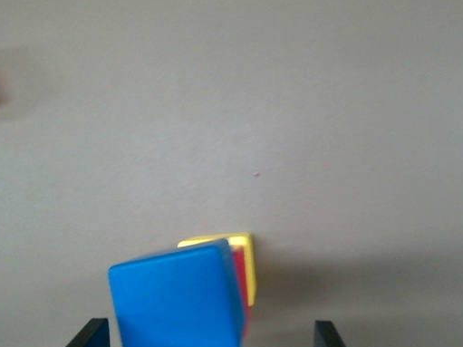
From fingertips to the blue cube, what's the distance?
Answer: 27 mm
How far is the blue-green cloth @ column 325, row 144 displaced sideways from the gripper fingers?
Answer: This photo doesn't show any blue-green cloth.
